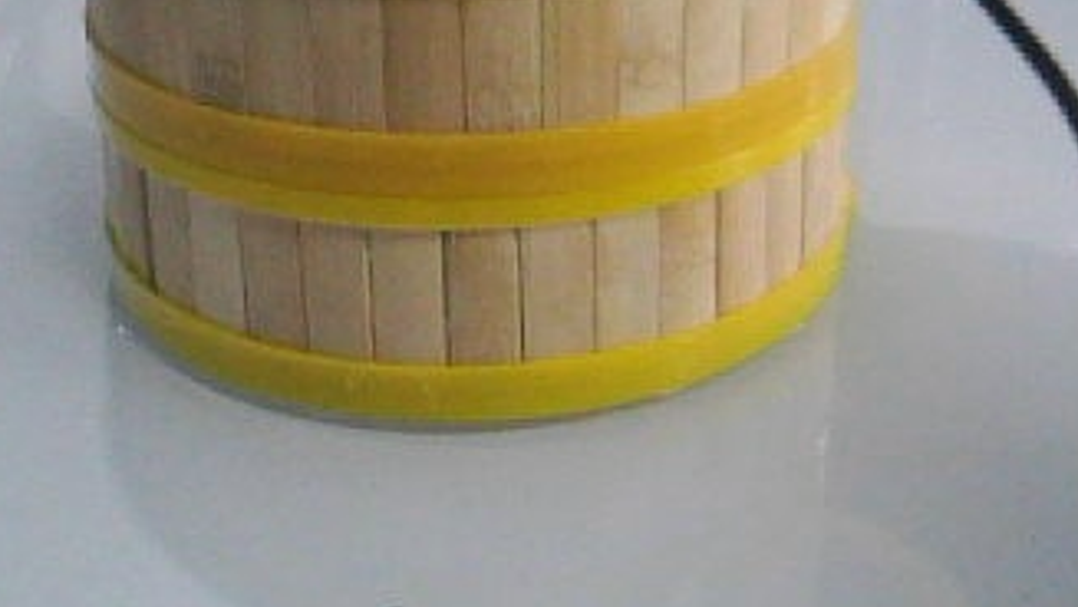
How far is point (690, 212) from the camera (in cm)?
39.7
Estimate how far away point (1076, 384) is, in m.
0.423
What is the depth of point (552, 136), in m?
0.376
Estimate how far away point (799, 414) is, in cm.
41.1
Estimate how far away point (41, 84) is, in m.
0.607
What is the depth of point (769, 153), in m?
0.409
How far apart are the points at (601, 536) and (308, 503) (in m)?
0.069
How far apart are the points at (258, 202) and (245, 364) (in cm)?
4.6
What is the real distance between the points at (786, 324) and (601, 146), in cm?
9.5
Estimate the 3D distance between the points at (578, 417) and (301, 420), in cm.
7.0
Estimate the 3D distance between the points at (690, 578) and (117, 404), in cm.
15.9
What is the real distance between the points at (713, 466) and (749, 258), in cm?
5.5
